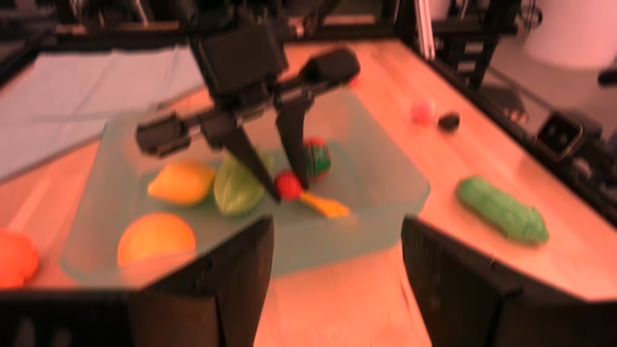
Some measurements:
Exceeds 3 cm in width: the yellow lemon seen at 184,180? yep
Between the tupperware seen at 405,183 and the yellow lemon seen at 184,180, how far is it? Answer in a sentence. The straight-line distance between the yellow lemon seen at 184,180 and the tupperware seen at 405,183 is 19.9 cm.
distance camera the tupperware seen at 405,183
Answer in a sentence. From where the picture was taken, the tupperware seen at 405,183 is about 27.8 cm away.
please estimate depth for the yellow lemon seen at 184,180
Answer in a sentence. From the viewpoint of this photo, the yellow lemon seen at 184,180 is 28.3 cm away.
